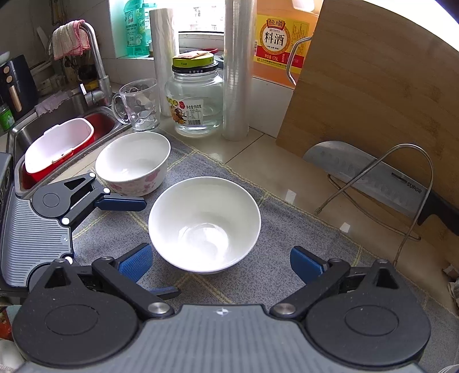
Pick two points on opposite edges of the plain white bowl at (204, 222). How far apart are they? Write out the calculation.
Actual span ≈ 10.8 cm
Edges: (151, 207), (256, 241)
Span in the image = √((256 - 151)² + (241 - 207)²) = 110 px
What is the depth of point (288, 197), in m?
0.29
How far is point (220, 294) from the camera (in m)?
0.20
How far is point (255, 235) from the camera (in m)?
0.19
